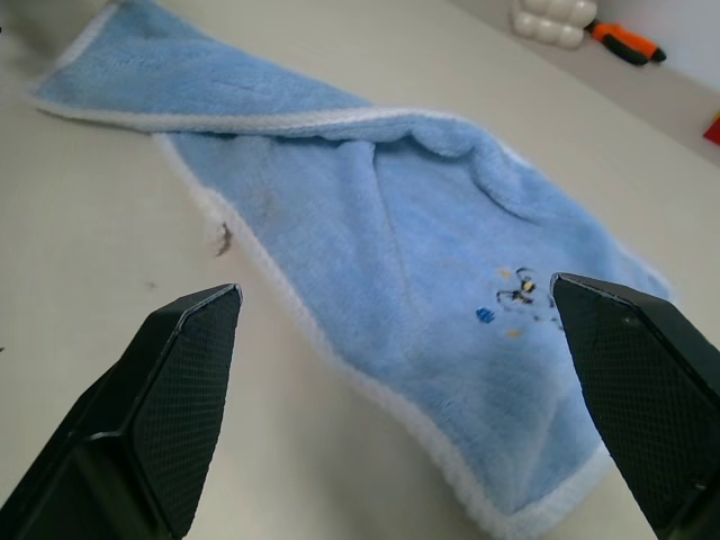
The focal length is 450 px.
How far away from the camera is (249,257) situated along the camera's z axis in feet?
0.70

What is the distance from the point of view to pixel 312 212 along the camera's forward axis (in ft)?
0.77

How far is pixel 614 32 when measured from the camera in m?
0.57

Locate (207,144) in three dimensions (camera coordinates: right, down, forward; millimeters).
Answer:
(-85, -72, 256)

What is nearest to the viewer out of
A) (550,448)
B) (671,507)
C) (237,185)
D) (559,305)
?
(671,507)

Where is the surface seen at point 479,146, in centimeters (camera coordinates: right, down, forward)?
(8.1, -7.9, 28.8)

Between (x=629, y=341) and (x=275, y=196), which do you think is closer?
(x=629, y=341)

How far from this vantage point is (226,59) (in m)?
0.32

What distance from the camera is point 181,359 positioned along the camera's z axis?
0.07m

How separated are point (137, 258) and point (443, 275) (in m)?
0.15

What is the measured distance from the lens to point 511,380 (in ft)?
0.61

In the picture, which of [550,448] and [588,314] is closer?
[588,314]

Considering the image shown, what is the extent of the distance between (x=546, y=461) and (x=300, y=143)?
0.21 m

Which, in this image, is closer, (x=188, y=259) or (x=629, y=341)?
(x=629, y=341)

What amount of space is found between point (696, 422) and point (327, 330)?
0.14 m

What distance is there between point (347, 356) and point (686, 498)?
0.13m

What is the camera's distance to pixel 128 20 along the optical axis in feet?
1.08

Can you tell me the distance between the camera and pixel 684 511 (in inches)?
2.50

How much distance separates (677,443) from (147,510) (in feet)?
0.25

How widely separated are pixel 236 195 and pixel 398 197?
0.09m

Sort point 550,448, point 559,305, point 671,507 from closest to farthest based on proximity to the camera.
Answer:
point 671,507, point 559,305, point 550,448

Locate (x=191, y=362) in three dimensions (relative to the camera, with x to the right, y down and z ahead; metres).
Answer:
(-0.028, 0.016, 0.075)

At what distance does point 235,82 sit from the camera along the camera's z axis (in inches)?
11.73
